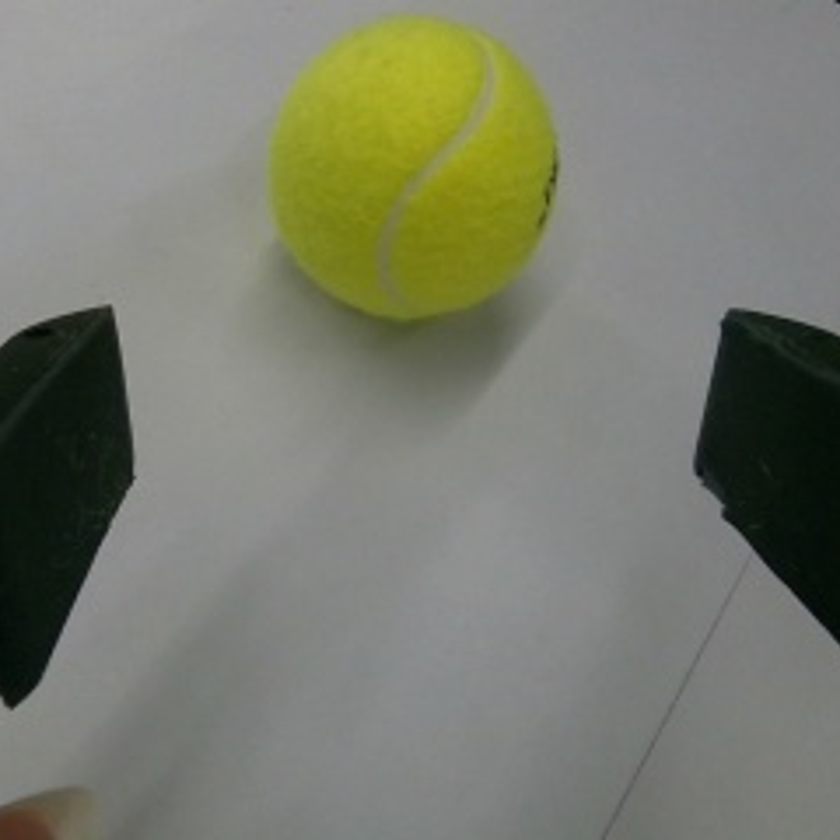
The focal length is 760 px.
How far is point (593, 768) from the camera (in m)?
0.147
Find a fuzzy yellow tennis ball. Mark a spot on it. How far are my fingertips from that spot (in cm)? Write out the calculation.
Where the fingertips would meet: at (401, 387), depth ~ 10.8 cm
Fuzzy yellow tennis ball: at (414, 145), depth ~ 14.6 cm
Forward = object depth - fingertip depth = 14.6 - 10.8 = 3.8 cm
Right of the fingertips ~ 0.4 cm
Down from the fingertips ~ -4.8 cm
Distance = sqrt(forward**2 + right**2 + down**2) = sqrt(3.8**2 + 0.4**2 + (-4.8)**2) = 6.1 cm
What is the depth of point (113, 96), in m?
0.220
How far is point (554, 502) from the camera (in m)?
0.176
